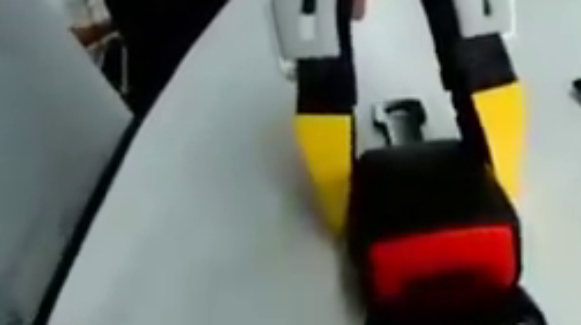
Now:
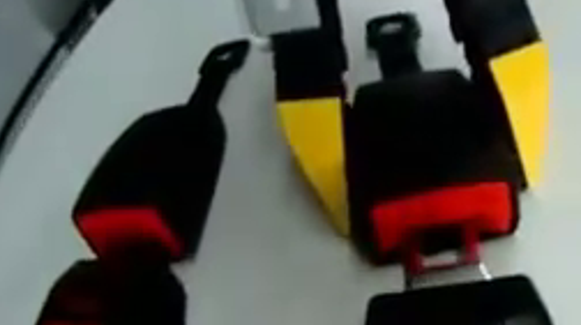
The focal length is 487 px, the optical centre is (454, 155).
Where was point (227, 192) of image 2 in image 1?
hidden
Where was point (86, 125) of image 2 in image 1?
[218, 183]
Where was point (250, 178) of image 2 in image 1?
[522, 219]
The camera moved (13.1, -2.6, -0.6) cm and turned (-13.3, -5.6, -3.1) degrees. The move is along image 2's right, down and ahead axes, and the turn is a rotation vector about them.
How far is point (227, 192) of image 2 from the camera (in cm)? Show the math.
Match in image 1: hidden, so can't triangulate
Estimated depth ≈ 18.6 cm
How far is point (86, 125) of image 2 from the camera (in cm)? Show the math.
Match in image 1: (218, 183)
Lens distortion: too large to triangulate
Estimated depth ≈ 23.5 cm
